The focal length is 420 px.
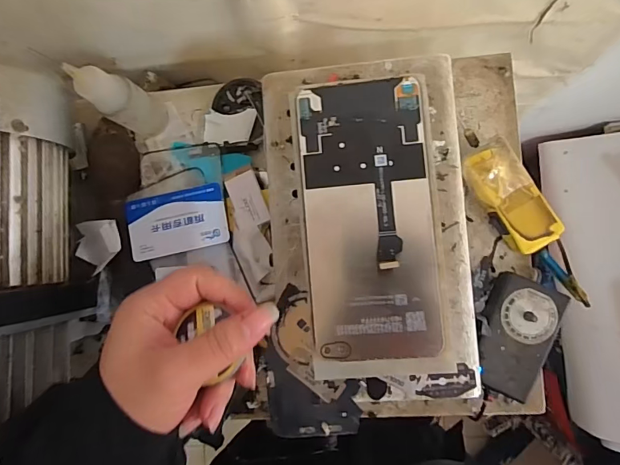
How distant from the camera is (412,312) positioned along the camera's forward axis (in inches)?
9.16

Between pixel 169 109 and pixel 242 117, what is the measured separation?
0.237 feet

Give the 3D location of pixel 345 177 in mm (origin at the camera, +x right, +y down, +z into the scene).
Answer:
(21, -32, 240)

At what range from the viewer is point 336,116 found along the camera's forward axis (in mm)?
242

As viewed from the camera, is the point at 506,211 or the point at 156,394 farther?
the point at 506,211

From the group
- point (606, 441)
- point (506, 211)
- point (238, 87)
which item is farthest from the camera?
point (606, 441)

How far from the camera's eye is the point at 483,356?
32.3cm

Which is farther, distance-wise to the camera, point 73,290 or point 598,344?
point 598,344

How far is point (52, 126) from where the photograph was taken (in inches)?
12.42

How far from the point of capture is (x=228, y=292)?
0.810 ft

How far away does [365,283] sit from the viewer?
236mm

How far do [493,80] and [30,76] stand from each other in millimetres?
364

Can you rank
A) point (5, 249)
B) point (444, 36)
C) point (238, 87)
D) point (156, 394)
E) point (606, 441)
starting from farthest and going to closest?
1. point (606, 441)
2. point (444, 36)
3. point (238, 87)
4. point (5, 249)
5. point (156, 394)

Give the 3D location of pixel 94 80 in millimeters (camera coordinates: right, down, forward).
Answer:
(-158, -111, 307)

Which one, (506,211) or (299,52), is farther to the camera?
(299,52)

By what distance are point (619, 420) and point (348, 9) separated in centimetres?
86.1

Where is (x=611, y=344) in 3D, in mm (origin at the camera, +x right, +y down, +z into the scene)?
(560, 208, 776)

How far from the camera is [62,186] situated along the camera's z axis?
1.087 ft

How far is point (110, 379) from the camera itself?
0.725ft

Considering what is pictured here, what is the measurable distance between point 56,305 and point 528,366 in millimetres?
377

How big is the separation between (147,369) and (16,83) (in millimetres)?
219

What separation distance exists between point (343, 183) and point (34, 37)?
1.191 ft

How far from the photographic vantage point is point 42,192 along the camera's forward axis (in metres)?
0.306
